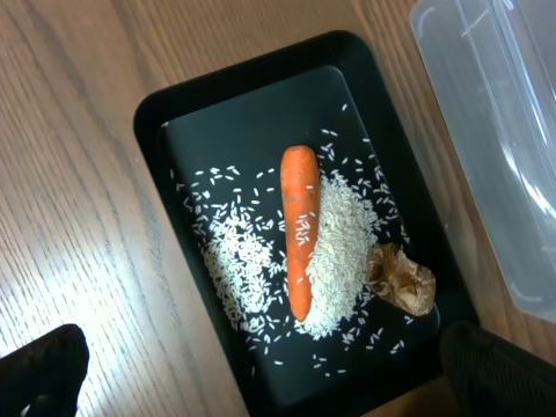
### Estimate the actual length of the carrot. Give it in cm.
14 cm

### Would the carrot make it through a 3.4 cm-wide passage? (Y/N)
Y

### how far the carrot seen at (298, 226) from the black tray seen at (153, 122)
Give it in cm.
14 cm

